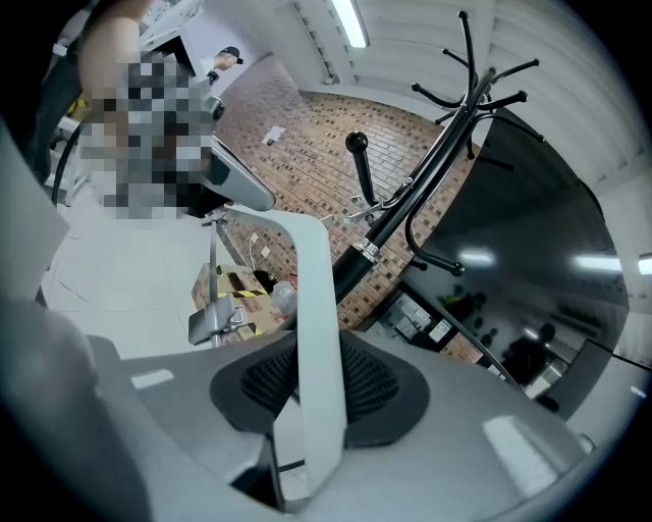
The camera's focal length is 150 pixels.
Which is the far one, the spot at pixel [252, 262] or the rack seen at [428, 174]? the spot at pixel [252, 262]
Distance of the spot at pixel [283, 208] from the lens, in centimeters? ~130.7 cm
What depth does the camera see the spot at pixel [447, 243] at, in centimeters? ~24.9 cm
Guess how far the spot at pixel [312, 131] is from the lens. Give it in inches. ~50.8 in
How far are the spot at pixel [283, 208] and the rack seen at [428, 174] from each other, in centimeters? ~128.4 cm
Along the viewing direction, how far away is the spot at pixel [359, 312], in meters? ~0.979 m
